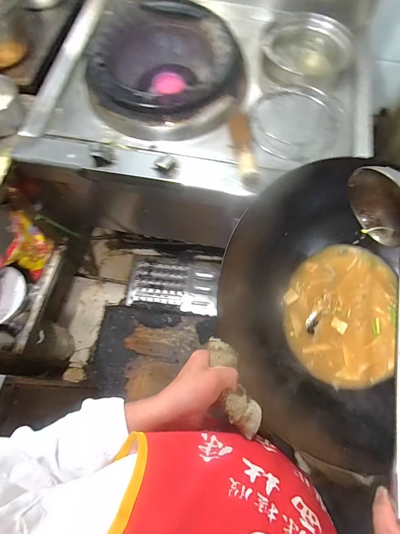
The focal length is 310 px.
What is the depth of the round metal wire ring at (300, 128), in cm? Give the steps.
Edges: (251, 127), (339, 127)
Physical size ≈ 27.9 cm
Apparent size = 339 − 251 = 88 px
Depth = focal length × physical size ÷ apparent size = 310 × 27.9 ÷ 88 = 98.3 cm
